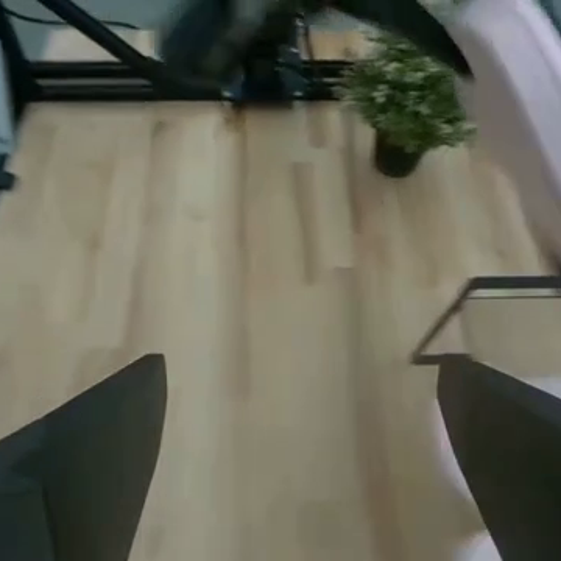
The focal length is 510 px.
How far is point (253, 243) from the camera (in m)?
0.643
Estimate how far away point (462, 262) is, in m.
0.632
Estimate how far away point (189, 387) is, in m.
0.543
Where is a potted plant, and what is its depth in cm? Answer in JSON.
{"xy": [396, 88], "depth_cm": 55.0}
